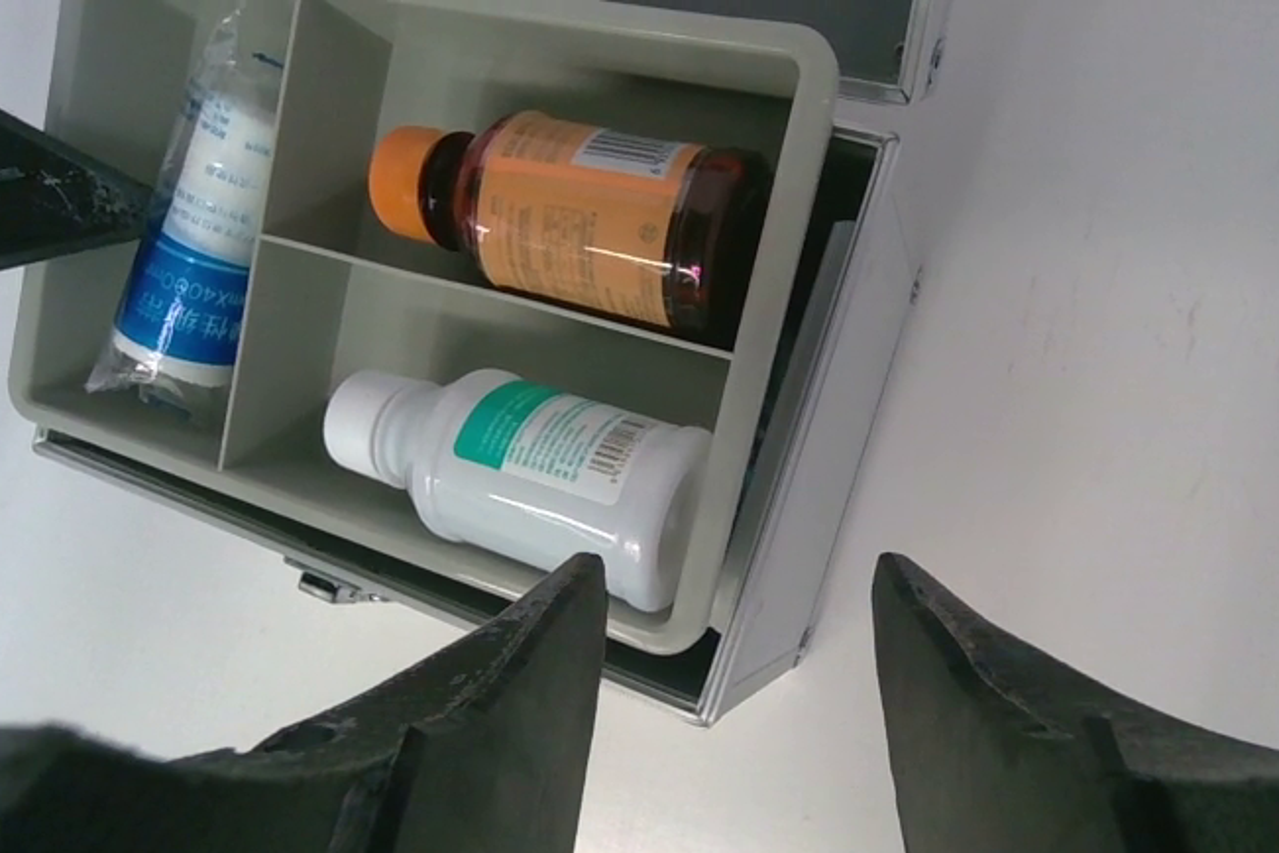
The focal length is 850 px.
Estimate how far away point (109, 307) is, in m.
0.27
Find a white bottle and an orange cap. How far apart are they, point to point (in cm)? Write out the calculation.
White bottle: pixel (547, 476), depth ≈ 19.3 cm
Orange cap: pixel (407, 146), depth ≈ 21.0 cm
Gap in the image plane ≈ 9.1 cm
Depth gap = 21.0 - 19.3 = 1.7 cm
Total distance = √(gap in the image plane² + depth gap²) = √(9.1² + 1.7²) = 9.3 cm
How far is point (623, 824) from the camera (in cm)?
34.1
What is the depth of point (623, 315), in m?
0.20
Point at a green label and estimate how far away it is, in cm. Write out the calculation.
Location: (505, 407)
Opposite edges: (470, 461), (531, 384)
Size in pixels = √((531 - 470)² + (461 - 384)²) = 98 px
True size ≈ 2.4 cm
Distance from the camera = focal length × true size / size in pixels = 850 × 2.4 / 98 = 20.8 cm
